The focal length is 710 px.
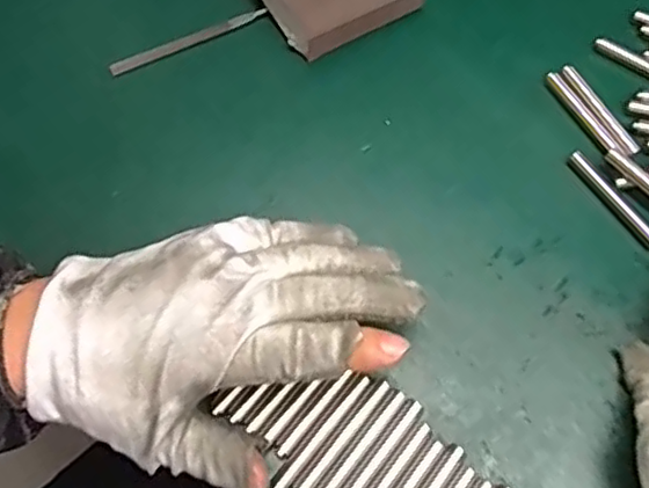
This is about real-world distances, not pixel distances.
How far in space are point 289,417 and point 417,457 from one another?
0.055 meters

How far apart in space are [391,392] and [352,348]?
5.0cm

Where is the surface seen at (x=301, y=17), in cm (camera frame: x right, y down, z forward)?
(-1.2, -12.2, 36.8)

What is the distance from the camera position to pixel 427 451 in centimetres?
31.5

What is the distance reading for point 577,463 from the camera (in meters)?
0.318

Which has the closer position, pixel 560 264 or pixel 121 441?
pixel 121 441

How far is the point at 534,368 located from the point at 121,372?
0.177 meters

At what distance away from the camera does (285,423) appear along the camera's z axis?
31.7 cm

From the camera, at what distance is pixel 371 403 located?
320 millimetres

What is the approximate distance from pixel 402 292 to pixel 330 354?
41 millimetres

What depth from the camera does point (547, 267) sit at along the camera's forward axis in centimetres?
34.5

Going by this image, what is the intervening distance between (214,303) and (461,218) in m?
0.135

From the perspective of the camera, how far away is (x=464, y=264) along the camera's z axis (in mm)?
347

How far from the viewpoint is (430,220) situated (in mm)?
357

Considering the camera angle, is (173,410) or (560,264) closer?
(173,410)

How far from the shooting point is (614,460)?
12.49 inches

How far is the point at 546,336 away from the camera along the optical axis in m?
0.333

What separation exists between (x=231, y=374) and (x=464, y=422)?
0.106 m

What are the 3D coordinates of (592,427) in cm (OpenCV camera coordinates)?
(11.3, 7.4, 32.2)

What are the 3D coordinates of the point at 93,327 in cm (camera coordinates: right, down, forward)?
(-9.1, 3.1, 28.9)
